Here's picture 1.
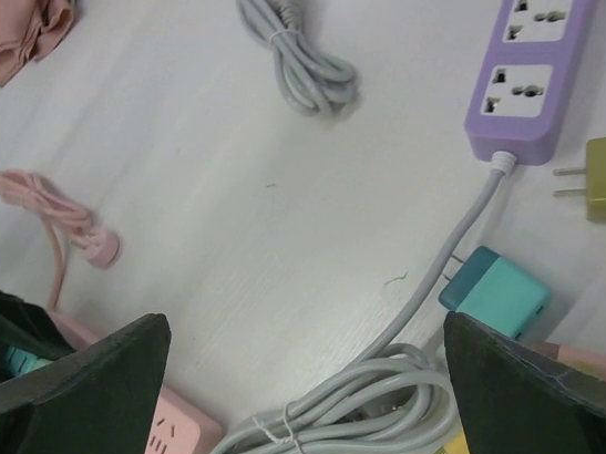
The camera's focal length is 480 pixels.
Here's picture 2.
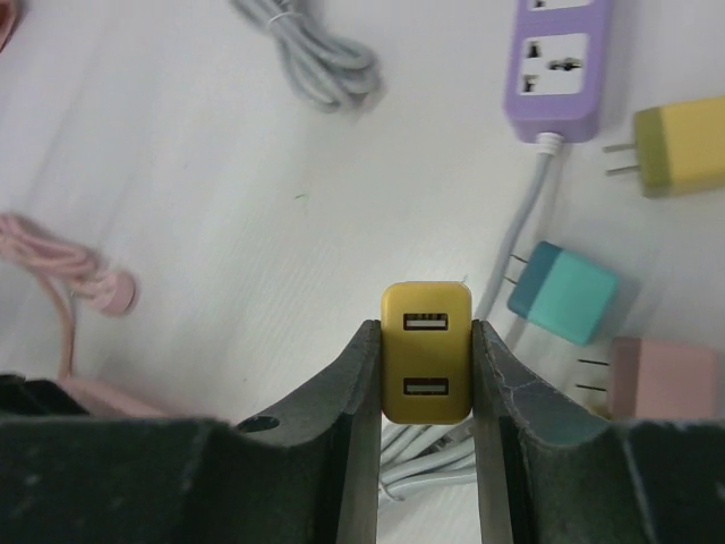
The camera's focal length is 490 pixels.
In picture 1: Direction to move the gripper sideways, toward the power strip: right.
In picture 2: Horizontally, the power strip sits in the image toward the right.
